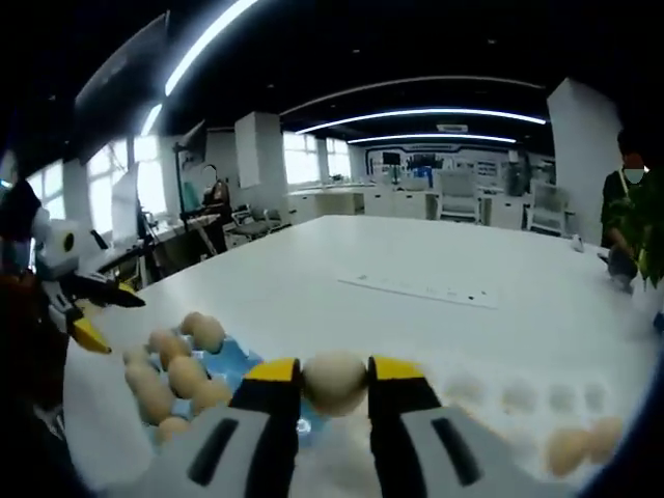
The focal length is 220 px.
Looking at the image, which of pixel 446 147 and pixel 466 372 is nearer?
pixel 466 372

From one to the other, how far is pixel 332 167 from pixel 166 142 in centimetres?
453.1

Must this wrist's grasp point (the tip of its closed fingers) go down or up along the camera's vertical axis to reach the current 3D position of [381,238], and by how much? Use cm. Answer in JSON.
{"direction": "up", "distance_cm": 11.4}

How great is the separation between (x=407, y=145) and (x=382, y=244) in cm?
674.9

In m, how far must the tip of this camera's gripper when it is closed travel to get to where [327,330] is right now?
0.159

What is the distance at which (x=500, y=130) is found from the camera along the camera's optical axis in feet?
13.237

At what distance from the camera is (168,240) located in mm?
1685

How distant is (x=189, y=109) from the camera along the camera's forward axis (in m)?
2.623

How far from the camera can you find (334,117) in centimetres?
464.6

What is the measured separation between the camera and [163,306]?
1.126 ft

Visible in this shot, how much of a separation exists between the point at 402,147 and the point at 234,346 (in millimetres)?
7146

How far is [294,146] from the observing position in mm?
5291

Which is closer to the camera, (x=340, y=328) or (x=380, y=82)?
(x=340, y=328)

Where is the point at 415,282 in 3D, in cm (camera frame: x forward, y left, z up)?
(37.8, -14.7, -4.8)

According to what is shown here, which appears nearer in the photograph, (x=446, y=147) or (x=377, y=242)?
(x=377, y=242)

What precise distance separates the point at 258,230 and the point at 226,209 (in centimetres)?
53.1

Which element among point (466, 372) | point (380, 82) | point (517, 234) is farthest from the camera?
point (380, 82)

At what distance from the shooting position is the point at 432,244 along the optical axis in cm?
57.5

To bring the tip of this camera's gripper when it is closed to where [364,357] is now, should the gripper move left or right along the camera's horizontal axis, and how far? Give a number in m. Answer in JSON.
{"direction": "right", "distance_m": 0.022}

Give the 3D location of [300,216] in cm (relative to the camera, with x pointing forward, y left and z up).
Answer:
(340.5, 55.3, 64.5)

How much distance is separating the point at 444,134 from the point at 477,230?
6.197m

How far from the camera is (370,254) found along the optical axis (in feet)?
1.765

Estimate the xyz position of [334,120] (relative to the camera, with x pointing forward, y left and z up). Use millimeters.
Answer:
(4691, 13, 3399)

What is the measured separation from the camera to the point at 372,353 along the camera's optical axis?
0.231 metres

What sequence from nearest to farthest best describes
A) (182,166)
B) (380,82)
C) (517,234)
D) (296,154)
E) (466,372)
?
(466,372) < (517,234) < (182,166) < (380,82) < (296,154)

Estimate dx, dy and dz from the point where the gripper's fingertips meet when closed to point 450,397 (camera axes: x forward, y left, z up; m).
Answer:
(0.002, -0.082, -0.058)

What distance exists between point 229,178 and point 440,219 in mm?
4388
